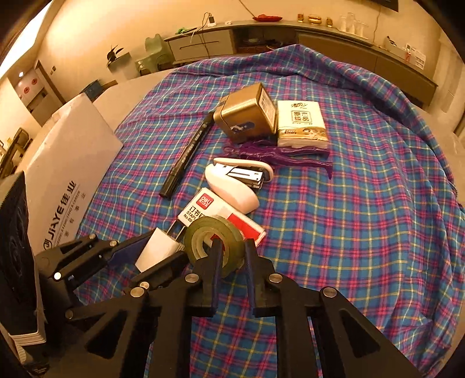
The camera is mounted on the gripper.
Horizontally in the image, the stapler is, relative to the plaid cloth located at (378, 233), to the left.
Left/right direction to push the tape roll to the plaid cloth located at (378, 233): right.
